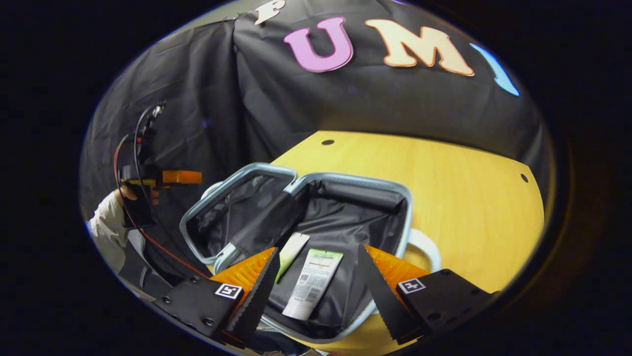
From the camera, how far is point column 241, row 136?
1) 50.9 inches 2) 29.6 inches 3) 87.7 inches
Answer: 2)
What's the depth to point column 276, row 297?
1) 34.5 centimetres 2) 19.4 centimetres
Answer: 2)
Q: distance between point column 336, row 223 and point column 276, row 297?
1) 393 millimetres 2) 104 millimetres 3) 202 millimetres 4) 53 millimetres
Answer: 3)
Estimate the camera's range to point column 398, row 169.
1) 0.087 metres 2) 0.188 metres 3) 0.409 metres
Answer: 3)
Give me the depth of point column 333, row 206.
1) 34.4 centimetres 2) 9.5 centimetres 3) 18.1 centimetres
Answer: 1)
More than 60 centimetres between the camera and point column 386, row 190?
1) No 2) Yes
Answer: 1)
